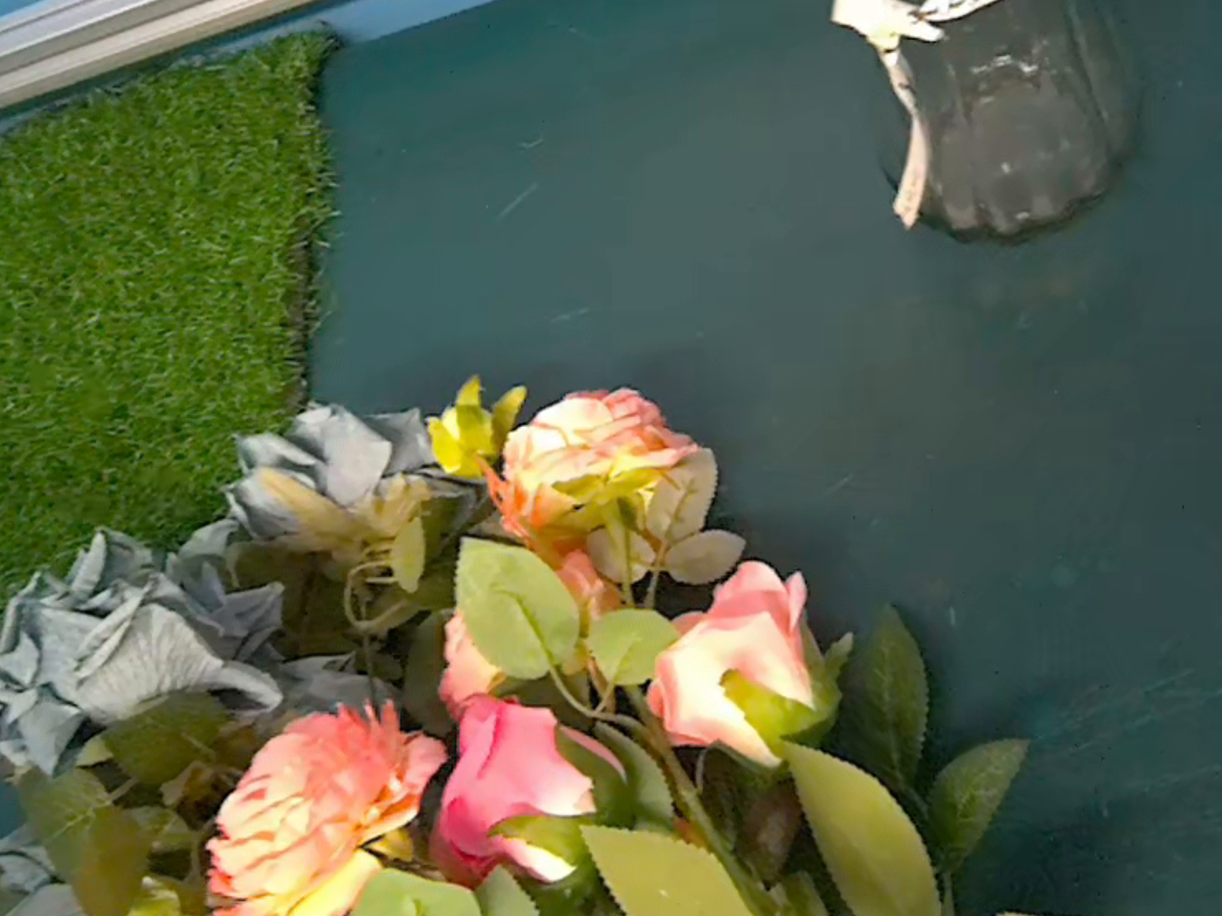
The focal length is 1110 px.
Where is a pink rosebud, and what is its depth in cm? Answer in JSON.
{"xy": [511, 774], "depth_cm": 33.9}
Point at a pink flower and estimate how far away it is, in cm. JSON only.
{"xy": [334, 781], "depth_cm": 32.4}
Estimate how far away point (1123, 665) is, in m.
0.367
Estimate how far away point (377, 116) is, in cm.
62.3
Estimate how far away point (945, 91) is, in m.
0.373
